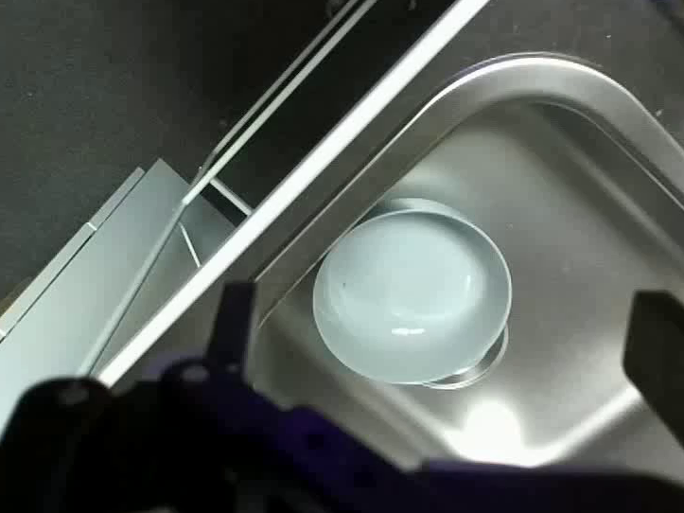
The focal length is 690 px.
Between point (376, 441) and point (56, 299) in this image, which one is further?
point (56, 299)

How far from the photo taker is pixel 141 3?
1312 mm

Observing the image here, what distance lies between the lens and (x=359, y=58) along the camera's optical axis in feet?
4.05

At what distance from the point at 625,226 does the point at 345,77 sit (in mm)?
701

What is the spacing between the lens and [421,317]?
699mm

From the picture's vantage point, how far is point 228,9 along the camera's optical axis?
1324 mm

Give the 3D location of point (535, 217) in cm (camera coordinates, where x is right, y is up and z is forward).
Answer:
(18.2, 3.7, 66.7)

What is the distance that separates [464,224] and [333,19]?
0.81m

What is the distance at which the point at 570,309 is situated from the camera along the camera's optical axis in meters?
0.70

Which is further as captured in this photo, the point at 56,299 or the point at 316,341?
the point at 56,299

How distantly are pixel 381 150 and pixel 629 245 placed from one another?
0.31 m

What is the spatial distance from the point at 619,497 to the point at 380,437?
66.3 cm

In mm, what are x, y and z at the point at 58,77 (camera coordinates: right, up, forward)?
(-569, 360, 1355)

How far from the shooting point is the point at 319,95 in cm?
125.3

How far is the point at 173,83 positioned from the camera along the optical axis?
4.492ft

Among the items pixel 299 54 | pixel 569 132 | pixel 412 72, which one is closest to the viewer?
pixel 412 72

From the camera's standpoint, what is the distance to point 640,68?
485mm

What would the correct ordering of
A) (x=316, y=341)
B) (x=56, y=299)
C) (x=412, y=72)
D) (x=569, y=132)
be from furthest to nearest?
(x=56, y=299), (x=316, y=341), (x=569, y=132), (x=412, y=72)

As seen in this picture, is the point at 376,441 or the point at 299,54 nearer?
the point at 376,441

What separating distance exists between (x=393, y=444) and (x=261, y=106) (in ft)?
2.61

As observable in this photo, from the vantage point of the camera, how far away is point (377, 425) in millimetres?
741

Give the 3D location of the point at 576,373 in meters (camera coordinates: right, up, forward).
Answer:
(0.240, -0.120, 0.733)

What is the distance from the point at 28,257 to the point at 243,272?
1170mm
